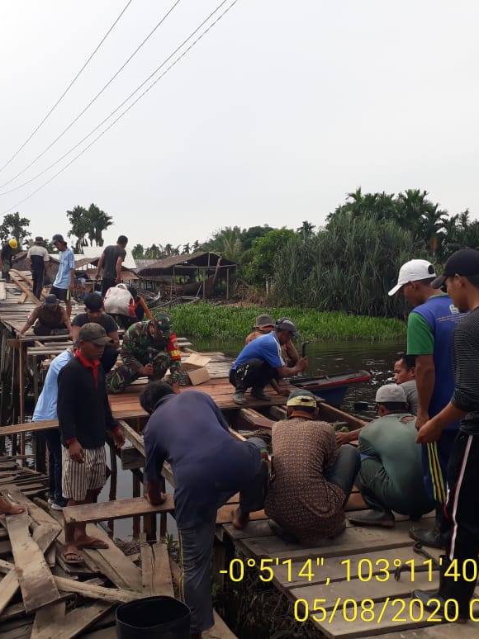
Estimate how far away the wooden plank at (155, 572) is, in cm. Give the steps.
Edges: (155, 542), (159, 595)
True size ≈ 36.2 cm
Size in pixels = √((159 - 155)² + (595 - 542)²) = 53 px
Focal length ≈ 590 px
Depth = focal length · true size / size in pixels = 590 · 36.2 / 53 = 403.0 cm
